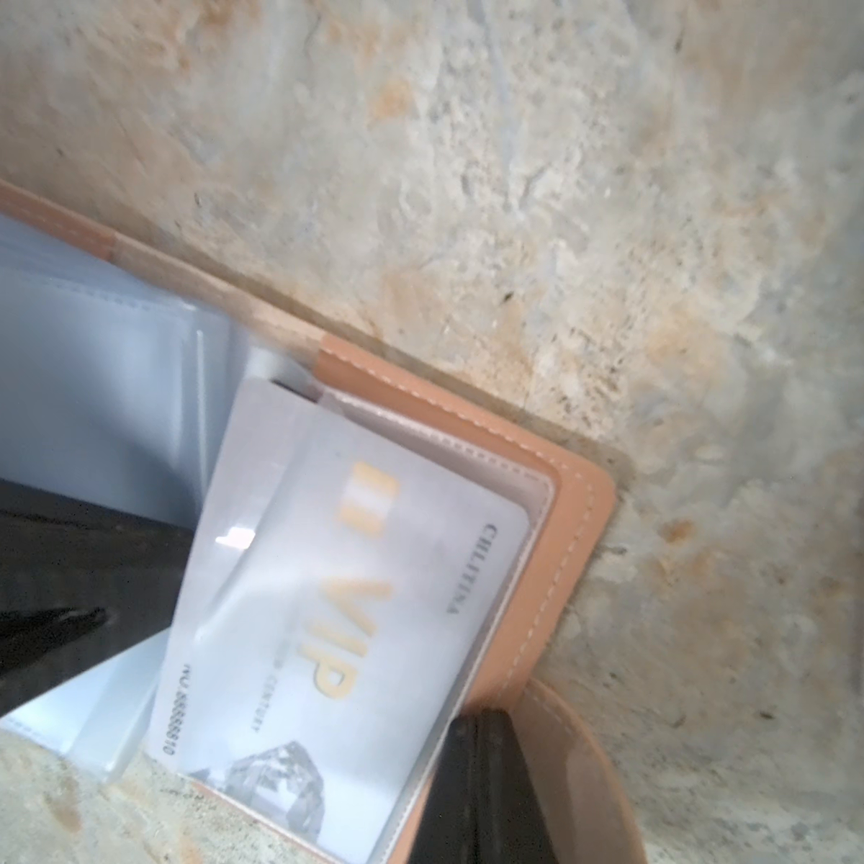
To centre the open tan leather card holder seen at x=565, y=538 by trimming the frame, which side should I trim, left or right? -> left
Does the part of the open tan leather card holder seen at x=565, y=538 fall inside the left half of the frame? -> no
